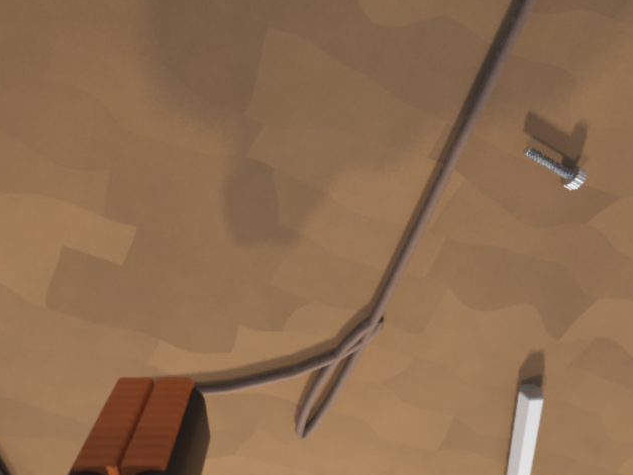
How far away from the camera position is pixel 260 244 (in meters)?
0.164

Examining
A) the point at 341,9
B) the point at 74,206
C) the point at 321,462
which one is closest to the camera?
the point at 341,9

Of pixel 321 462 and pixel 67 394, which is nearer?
pixel 67 394

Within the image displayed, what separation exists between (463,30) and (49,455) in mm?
227

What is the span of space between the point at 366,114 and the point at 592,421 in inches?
6.46

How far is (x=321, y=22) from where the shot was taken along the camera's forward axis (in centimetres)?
13.3

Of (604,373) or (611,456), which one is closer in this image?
(604,373)

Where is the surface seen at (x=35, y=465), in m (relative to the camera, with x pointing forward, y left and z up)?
(0.210, 0.121, -0.098)

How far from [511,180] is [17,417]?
0.686ft

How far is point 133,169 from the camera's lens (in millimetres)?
151

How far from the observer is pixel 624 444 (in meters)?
0.212

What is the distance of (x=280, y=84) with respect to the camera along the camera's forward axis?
0.460ft

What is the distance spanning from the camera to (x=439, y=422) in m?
0.204

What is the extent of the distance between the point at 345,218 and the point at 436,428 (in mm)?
105

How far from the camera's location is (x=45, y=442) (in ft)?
0.667

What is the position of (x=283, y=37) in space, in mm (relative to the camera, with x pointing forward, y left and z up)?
(135, 9, 55)

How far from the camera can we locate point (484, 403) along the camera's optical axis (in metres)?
0.199
